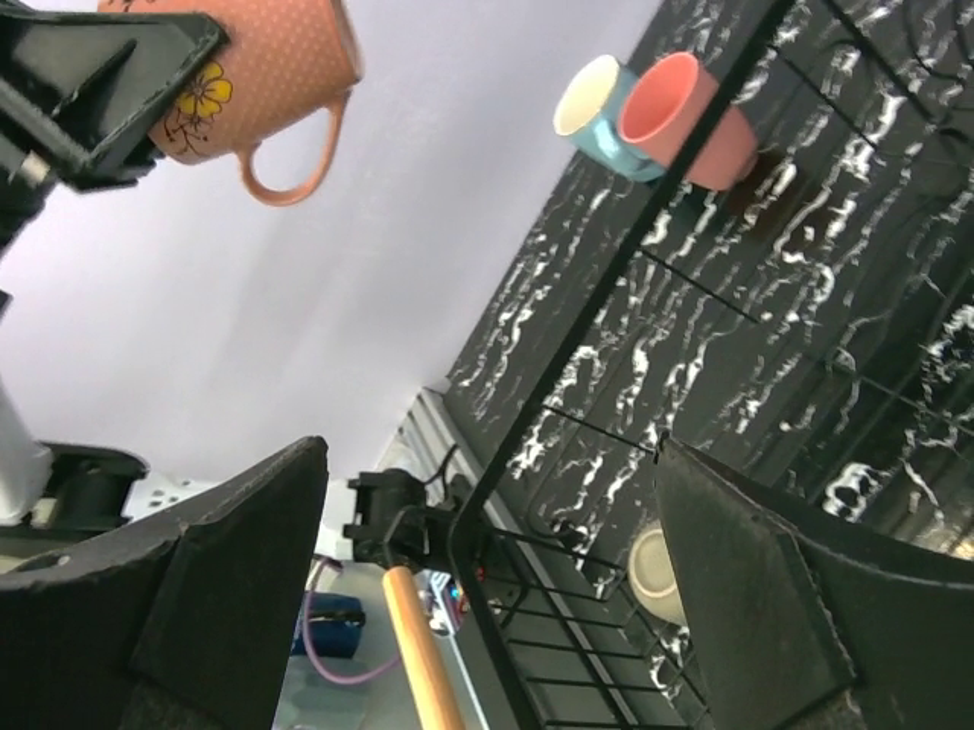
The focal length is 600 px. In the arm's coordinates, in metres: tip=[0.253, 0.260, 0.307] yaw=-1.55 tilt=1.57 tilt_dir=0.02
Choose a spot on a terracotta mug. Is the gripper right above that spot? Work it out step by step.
Terracotta mug: pixel (289, 64)
Spot straight below the gripper: (959, 645)
Gap right in the picture ~ -0.048 m
Gap up in the picture ~ 0.201 m
Picture right, in the arm's axes = (cos(yaw), sin(yaw)) = (cos(-1.55), sin(-1.55)) = (0.021, -1.000)
Picture up, in the arm's axes = (-sin(yaw), cos(yaw)) = (1.000, 0.021)
Move = gap right * picture right + gap up * picture up = -0.048 * (0.021, -1.000) + 0.201 * (1.000, 0.021) = (0.200, 0.052) m
Target = tip + move = (0.253, 0.260) + (0.200, 0.052) = (0.453, 0.312) m
Distance to move = sqrt(0.200**2 + 0.052**2) = 0.207 m
Lined up (within 0.02 m)? 0.207 >= 0.02, so no
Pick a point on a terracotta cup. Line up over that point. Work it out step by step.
Terracotta cup: pixel (671, 120)
Spot straight below the gripper: (959, 645)
Gap right in the picture ~ 0.010 m, after correcting for the viewing angle (in raw pixels, the point is left of the landing spot)
Gap up in the picture ~ 0.356 m
Picture right, in the arm's axes = (cos(yaw), sin(yaw)) = (cos(-1.55), sin(-1.55)) = (0.021, -1.000)
Picture up, in the arm's axes = (-sin(yaw), cos(yaw)) = (1.000, 0.021)
Move = gap right * picture right + gap up * picture up = 0.010 * (0.021, -1.000) + 0.356 * (1.000, 0.021) = (0.356, -0.003) m
Target = tip + move = (0.253, 0.260) + (0.356, -0.003) = (0.609, 0.257) m
Distance to move = sqrt(0.356**2 + (-0.003)**2) = 0.356 m
Lined up before moving (within 0.02 m)? 0.356 >= 0.02, so no
